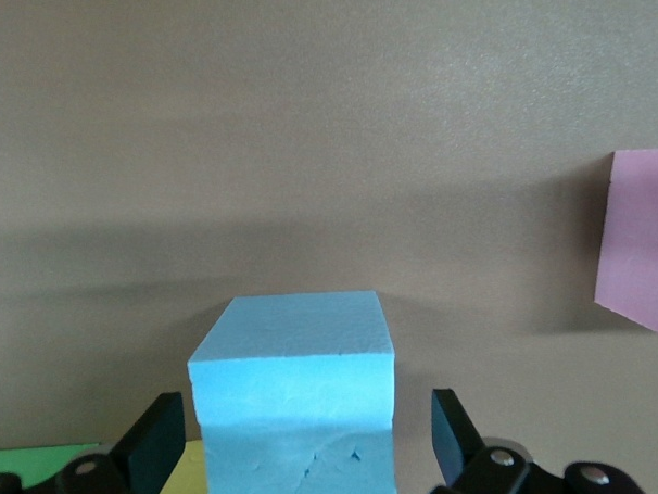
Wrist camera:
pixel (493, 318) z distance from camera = 0.175 metres.
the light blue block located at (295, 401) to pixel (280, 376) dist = 0.009 metres.
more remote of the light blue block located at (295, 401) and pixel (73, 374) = Pixel (73, 374).
